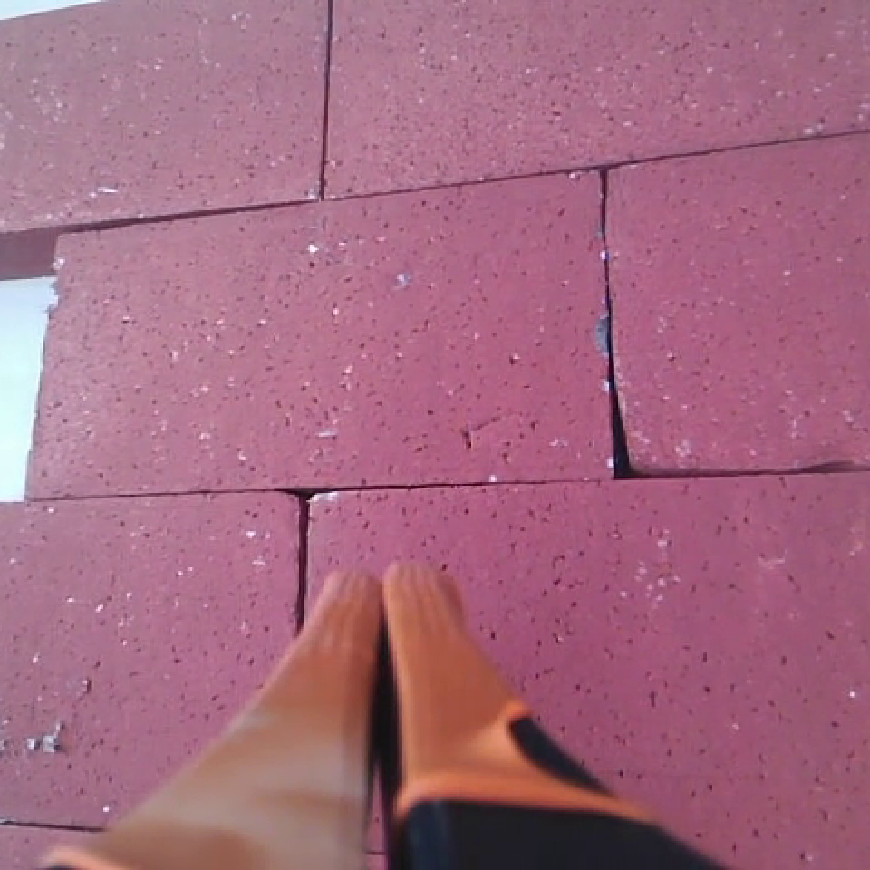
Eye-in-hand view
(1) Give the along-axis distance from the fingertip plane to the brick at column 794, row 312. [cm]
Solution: 19.0
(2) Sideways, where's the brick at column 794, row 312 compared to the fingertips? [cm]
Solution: 13.8 to the right
